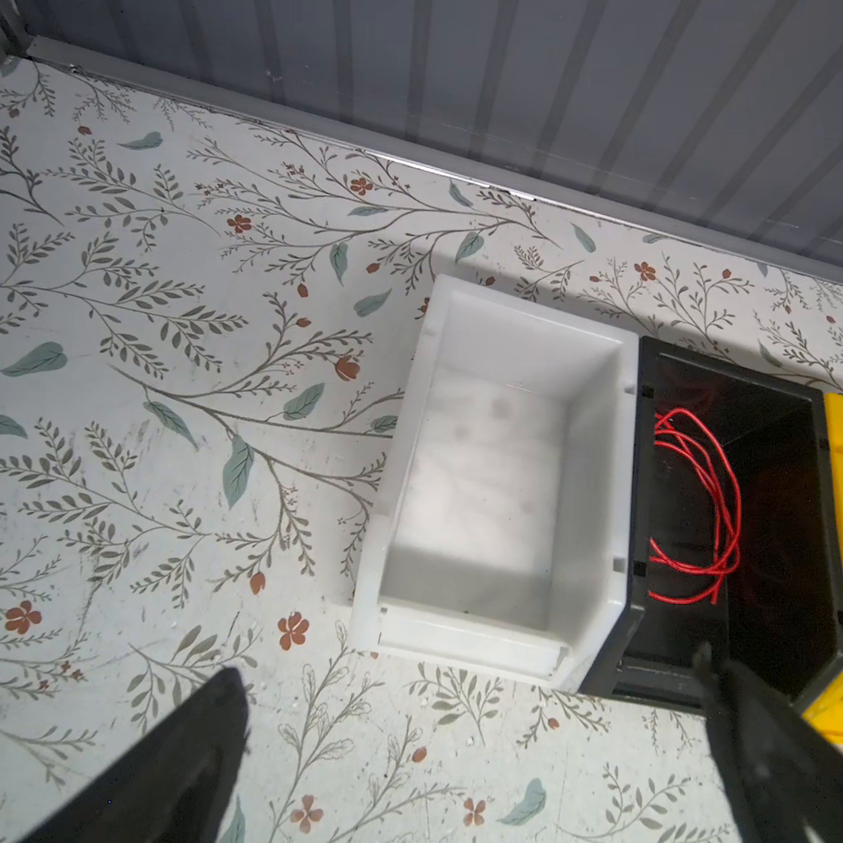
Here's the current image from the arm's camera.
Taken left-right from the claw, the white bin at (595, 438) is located 7.1 cm right.
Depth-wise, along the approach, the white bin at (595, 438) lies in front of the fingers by 17.9 cm.
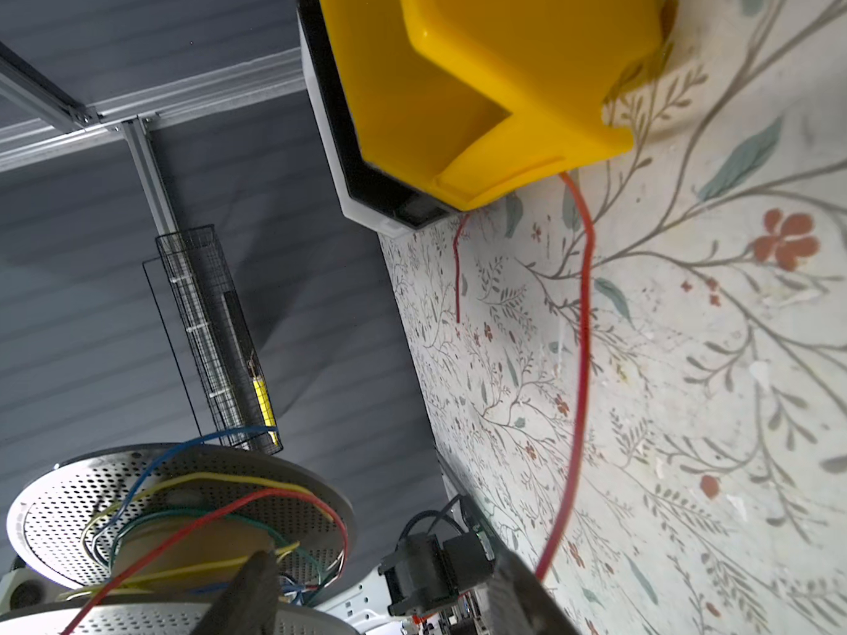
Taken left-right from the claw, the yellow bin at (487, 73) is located 2.8 cm right.
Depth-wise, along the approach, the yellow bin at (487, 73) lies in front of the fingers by 6.3 cm.
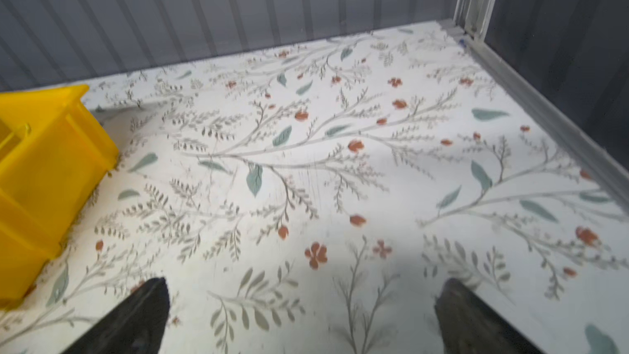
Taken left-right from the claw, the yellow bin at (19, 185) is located 20.1 cm left.
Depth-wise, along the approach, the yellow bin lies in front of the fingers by 10.3 cm.
